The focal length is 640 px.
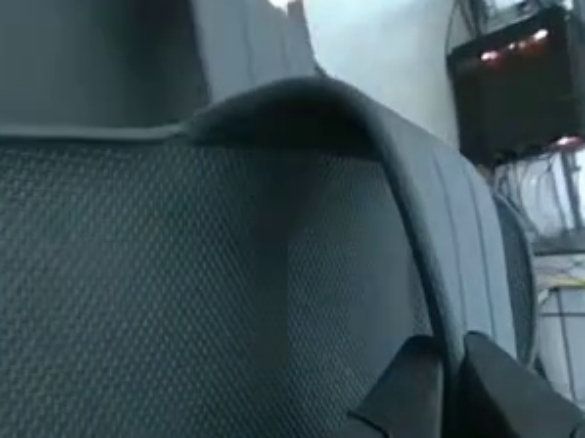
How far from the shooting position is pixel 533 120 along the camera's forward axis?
7.152ft

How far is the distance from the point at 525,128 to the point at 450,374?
2.291 metres

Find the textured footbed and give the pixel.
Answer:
[51,311]

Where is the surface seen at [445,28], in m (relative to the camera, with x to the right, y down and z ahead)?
(0.601, -0.746, 2.460)

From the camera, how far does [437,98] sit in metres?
2.322

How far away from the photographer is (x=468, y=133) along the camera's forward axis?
92.62 inches

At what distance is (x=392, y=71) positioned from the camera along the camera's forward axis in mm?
2154

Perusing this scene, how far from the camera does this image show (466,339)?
98 millimetres

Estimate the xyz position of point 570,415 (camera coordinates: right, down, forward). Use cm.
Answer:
(3.2, 2.3, 6.9)

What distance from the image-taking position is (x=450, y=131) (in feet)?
7.688

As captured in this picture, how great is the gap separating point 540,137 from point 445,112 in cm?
37.4

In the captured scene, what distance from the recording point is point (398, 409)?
0.074m

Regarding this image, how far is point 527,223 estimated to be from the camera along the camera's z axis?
2513 mm
